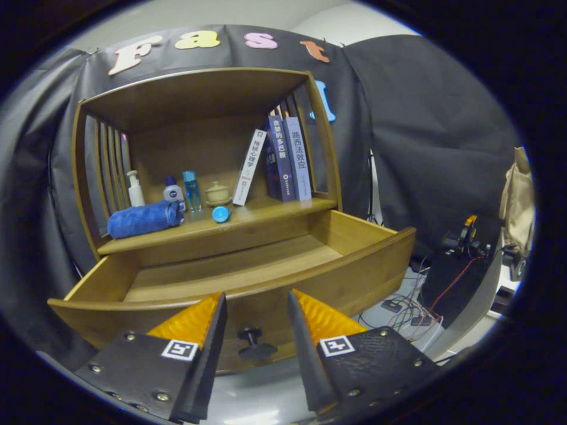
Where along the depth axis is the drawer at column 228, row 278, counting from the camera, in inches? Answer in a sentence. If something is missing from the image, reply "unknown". It's about 13.8 inches away.
